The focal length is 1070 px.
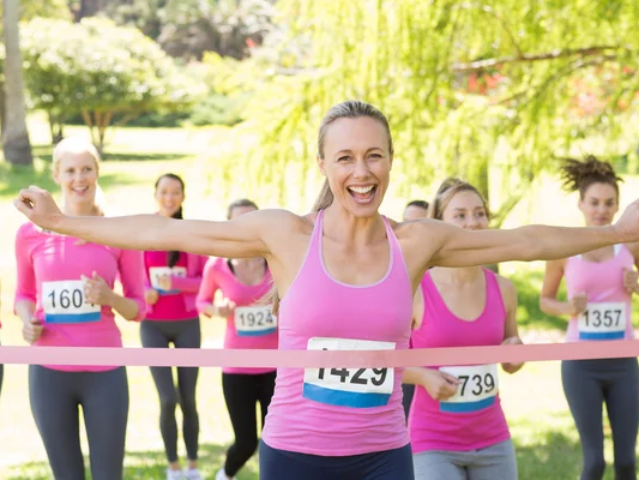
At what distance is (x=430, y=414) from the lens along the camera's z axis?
3959mm

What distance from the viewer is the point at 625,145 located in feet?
33.0

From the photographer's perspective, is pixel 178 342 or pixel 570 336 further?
pixel 178 342

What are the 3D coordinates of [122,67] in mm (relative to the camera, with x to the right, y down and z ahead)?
(-4624, -4046, 25228)

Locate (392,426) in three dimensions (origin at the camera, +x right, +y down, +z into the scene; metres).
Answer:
(0.21, 0.53, 3.07)

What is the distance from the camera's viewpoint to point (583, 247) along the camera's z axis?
317cm

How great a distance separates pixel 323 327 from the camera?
294cm

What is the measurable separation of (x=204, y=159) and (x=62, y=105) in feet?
52.7

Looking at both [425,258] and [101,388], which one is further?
[101,388]

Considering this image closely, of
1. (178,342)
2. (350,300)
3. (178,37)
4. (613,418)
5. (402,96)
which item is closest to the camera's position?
(350,300)

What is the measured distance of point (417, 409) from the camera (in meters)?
4.01

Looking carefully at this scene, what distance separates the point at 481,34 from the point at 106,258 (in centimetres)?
541

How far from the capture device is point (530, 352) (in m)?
3.43

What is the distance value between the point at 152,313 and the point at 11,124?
14.9 meters

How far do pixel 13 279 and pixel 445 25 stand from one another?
903cm

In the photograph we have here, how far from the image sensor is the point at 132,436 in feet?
29.0

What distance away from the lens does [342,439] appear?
2.98 meters

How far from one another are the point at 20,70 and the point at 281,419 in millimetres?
17315

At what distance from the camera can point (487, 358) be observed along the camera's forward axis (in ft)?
11.1

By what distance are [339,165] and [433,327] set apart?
1.23 m

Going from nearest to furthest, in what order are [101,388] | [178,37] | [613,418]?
[101,388] < [613,418] < [178,37]

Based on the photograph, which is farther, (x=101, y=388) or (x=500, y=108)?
(x=500, y=108)

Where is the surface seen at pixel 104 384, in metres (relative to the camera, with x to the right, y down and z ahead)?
(-0.88, 0.59, 4.40)
